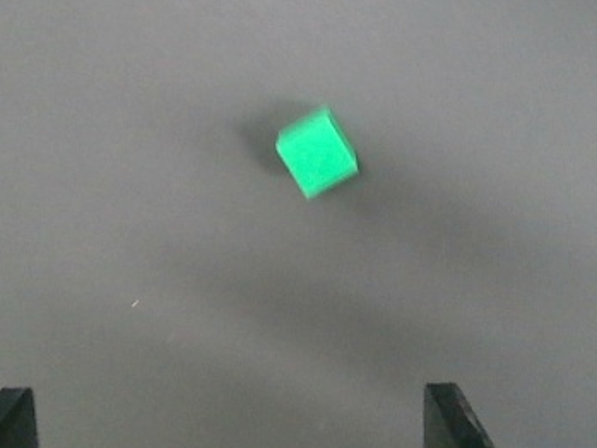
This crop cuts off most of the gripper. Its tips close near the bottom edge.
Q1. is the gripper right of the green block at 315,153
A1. no

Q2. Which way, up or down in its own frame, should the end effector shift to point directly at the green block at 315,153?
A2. up

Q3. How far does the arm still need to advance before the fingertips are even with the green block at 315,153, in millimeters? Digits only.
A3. 239

